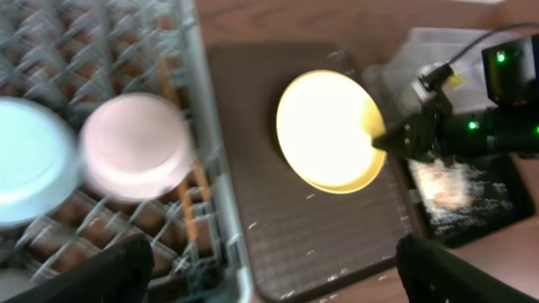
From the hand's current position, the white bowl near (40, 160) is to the left.
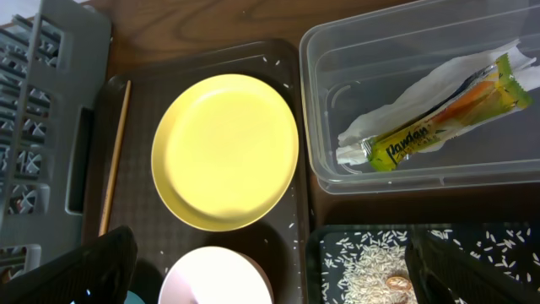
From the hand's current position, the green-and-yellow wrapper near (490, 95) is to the right.
